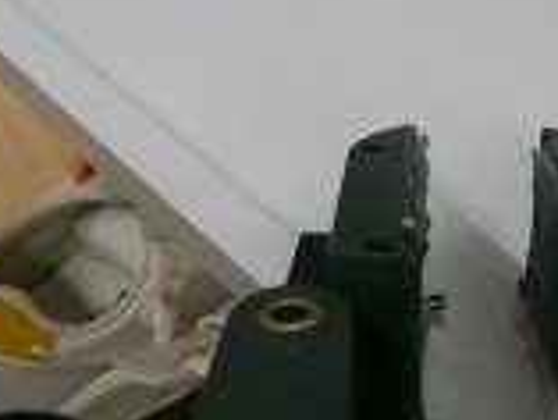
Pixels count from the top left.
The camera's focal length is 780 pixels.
How much is the distance from the surface at 531,90 to the surface at 151,80? Use inches. Leave out the unit. -> 2.7
The surface at 382,368 — depth? Use inches. Leave out the unit. -> 3.0
Which is nearer in depth, the surface at 225,386 or the surface at 531,90? -> surface at 225,386
Quick one: depth of the surface at 456,240? Use inches. Leave out the unit. -> 4.0
How far into the scene is the surface at 19,307, counting from the camera? Use inches. Leave out the unit. -> 8.9
